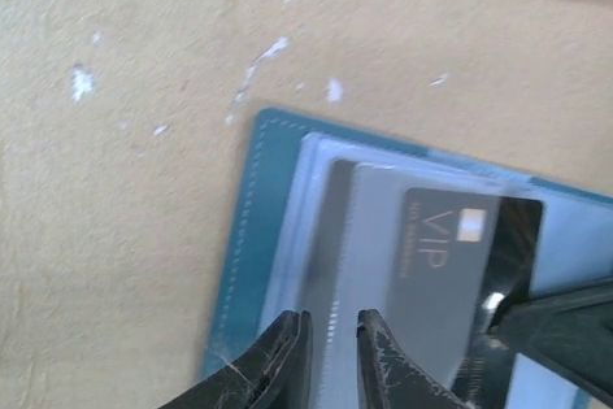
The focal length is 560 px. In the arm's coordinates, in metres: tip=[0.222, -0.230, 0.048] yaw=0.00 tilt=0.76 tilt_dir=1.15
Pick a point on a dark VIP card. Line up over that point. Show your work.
Dark VIP card: pixel (465, 252)
Going straight down, the gripper lands at: (301, 294)
Error right in the image ≈ 0.056 m
Error up in the image ≈ 0.011 m
Image right, in the arm's axes = (cos(yaw), sin(yaw)) = (cos(0.00), sin(0.00)) = (1.000, 0.000)
Image up, in the arm's axes = (-sin(yaw), cos(yaw)) = (0.000, 1.000)
Move = error right × image right + error up × image up = 0.056 × (1.000, 0.000) + 0.011 × (0.000, 1.000) = (0.056, 0.011) m
Target = tip + move = (0.222, -0.230) + (0.056, 0.011) = (0.278, -0.219) m
Distance to move = √(0.056² + 0.011²) = 0.057 m
Lined up before the move (within 0.02 m)? 0.057 ≥ 0.02, so no
